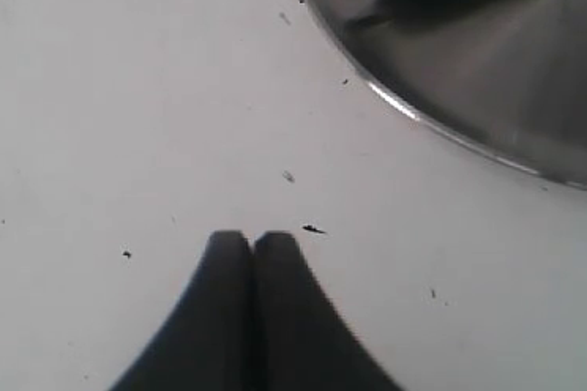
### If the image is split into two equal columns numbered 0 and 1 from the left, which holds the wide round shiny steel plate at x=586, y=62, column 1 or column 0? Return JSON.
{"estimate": "column 1"}

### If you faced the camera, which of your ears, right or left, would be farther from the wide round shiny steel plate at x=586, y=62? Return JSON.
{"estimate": "right"}

